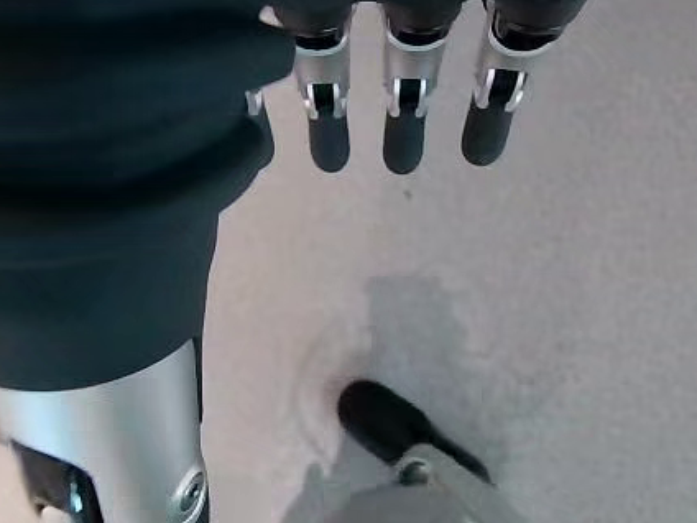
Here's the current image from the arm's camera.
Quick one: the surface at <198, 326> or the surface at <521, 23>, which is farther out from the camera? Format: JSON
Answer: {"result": "surface at <521, 23>"}
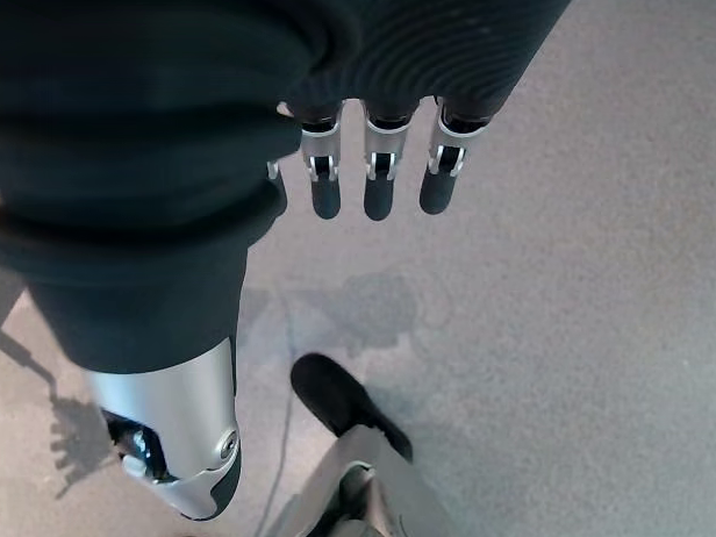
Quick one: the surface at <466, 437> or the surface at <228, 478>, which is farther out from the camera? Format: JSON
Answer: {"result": "surface at <466, 437>"}
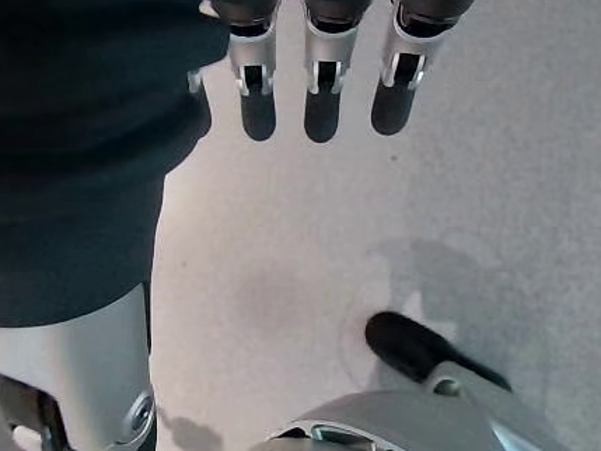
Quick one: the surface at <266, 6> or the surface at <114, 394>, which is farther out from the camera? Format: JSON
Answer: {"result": "surface at <266, 6>"}
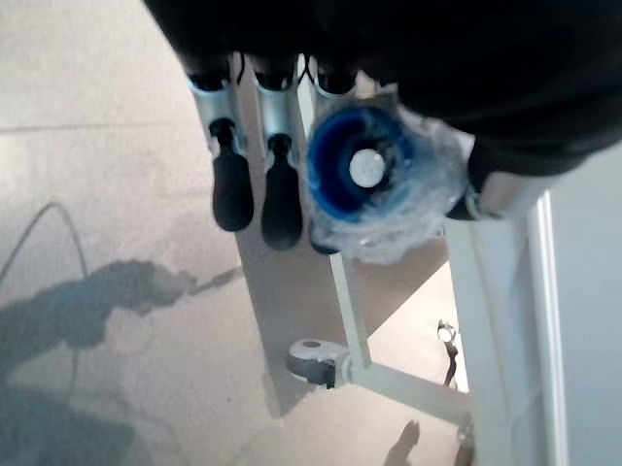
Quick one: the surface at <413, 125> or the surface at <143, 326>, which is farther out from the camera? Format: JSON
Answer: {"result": "surface at <143, 326>"}
